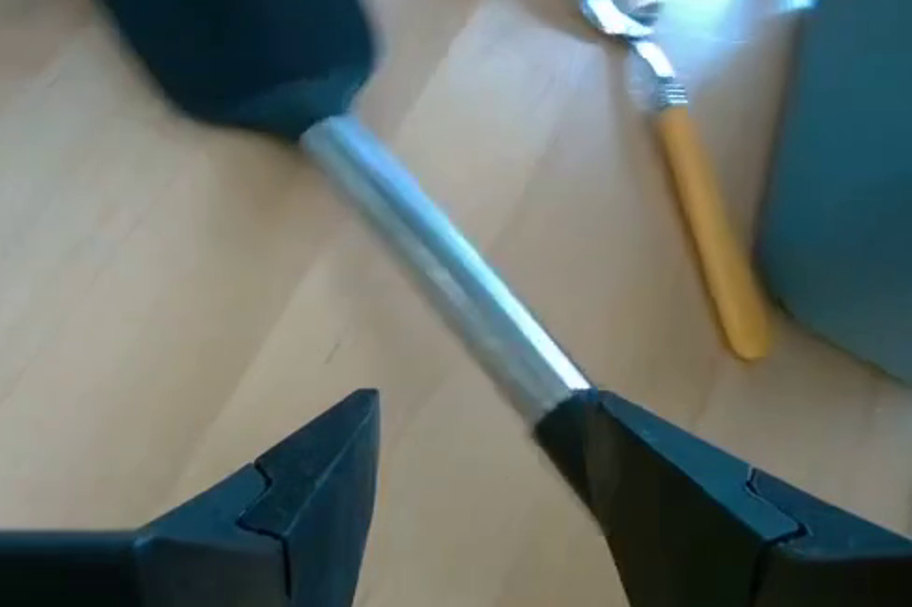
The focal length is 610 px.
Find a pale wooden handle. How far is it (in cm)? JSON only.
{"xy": [737, 294], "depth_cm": 21.7}
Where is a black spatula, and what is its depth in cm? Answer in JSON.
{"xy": [251, 40], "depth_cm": 18.1}
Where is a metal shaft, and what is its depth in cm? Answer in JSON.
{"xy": [415, 241], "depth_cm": 16.8}
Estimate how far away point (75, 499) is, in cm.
14.8
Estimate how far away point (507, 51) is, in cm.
22.1
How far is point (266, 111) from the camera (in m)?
0.18
